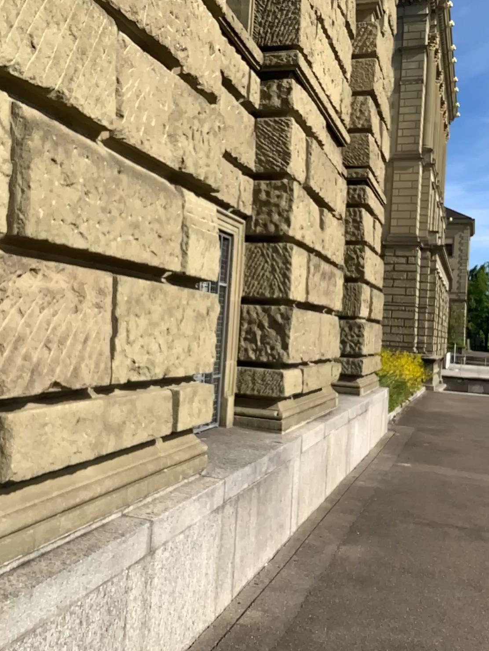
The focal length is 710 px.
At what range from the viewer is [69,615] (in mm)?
2404

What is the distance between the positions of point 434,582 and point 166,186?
296 centimetres

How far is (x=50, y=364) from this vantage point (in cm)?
240

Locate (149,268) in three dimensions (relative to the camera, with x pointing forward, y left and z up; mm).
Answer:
(3179, 426, 256)

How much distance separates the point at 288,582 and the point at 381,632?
2.29 ft

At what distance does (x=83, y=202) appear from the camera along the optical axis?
2.59m

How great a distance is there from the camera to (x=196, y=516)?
3473mm

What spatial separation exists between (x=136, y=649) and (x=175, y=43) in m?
2.71

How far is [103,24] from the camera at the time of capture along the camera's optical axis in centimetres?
269

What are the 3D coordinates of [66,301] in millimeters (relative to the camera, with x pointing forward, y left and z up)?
(2499, 627, 84)

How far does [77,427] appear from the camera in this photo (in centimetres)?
262

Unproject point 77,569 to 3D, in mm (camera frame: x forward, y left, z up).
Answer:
(2439, 568, -825)

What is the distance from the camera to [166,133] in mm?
3307

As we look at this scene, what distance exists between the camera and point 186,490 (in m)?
3.53

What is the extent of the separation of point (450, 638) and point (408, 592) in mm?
570

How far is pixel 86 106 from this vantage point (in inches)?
104
